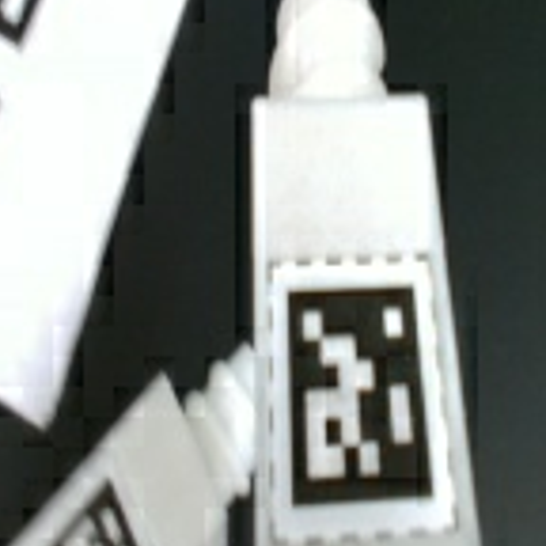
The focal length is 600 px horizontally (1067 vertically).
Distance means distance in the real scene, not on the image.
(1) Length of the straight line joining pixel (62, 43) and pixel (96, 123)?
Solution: About 25 mm, straight-line.
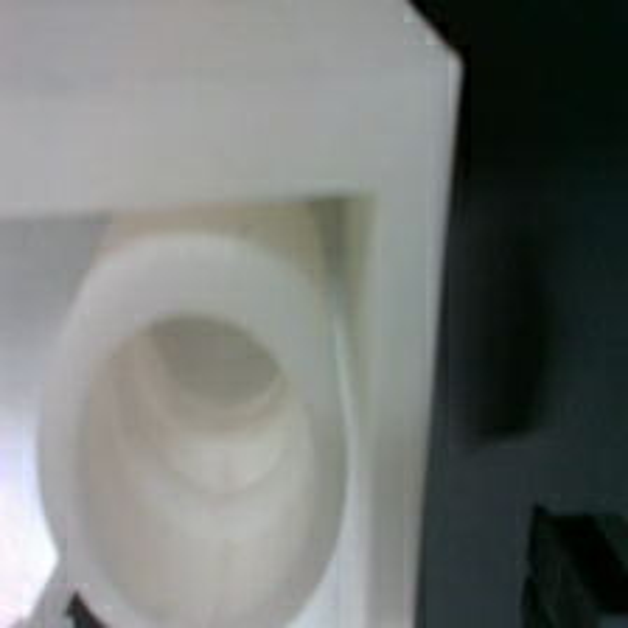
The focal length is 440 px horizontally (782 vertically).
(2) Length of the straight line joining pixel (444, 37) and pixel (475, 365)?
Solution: About 37 mm, straight-line.
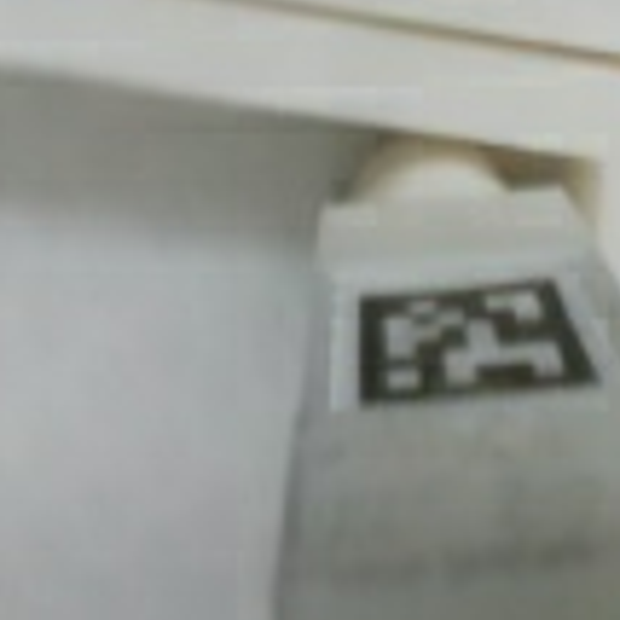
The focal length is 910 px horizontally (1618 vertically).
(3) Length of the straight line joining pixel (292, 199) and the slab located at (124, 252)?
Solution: About 26 mm, straight-line.
